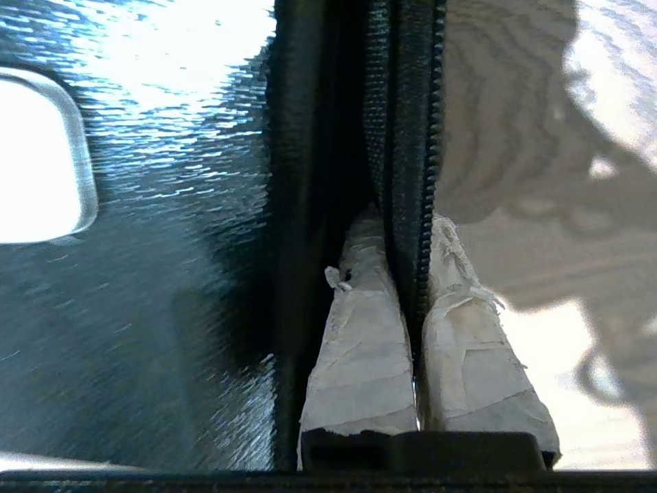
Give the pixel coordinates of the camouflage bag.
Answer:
(307, 172)

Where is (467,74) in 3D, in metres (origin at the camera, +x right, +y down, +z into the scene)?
(0.067, -0.083, 0.206)

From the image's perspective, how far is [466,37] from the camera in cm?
19.9

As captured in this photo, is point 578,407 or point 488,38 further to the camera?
point 578,407

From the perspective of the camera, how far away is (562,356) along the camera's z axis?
0.278 metres

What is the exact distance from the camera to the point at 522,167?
0.223 meters

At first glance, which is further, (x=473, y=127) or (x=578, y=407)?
(x=578, y=407)

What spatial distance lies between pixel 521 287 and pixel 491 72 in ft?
0.418

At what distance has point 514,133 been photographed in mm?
216

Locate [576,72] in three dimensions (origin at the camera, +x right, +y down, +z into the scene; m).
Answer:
(0.120, -0.084, 0.200)

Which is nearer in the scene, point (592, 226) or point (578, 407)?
point (592, 226)

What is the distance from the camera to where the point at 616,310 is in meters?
0.258

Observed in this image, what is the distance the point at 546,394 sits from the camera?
293 millimetres

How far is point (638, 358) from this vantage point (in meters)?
0.273

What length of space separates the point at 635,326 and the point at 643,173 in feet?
0.343

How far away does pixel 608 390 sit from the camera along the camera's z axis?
28.8cm

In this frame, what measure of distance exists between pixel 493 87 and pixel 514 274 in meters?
0.109

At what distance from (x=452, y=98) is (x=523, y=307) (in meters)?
0.137

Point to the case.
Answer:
(130, 274)
